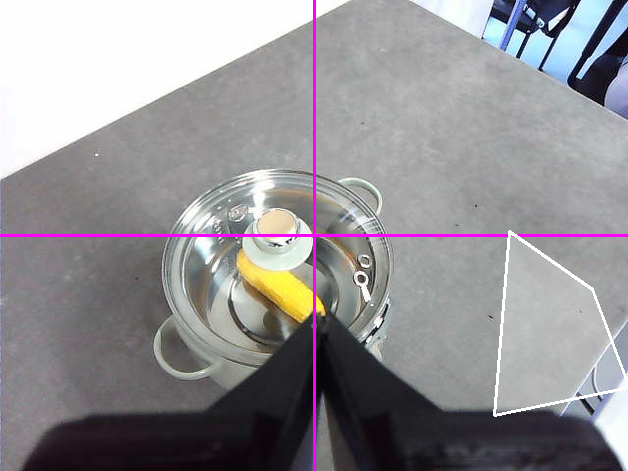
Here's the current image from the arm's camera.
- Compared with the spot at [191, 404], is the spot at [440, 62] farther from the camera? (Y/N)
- Y
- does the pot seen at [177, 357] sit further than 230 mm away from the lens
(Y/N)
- Y
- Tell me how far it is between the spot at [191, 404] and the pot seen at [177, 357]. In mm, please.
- 62 mm
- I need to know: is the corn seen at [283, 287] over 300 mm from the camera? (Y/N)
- Y
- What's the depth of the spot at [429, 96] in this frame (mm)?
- 846 mm
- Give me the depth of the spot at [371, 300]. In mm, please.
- 462 mm
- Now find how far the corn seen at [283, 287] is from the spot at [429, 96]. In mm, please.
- 530 mm
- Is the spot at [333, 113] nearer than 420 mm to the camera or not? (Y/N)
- N
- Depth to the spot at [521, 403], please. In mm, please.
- 537 mm
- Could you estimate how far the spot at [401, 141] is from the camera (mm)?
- 776 mm
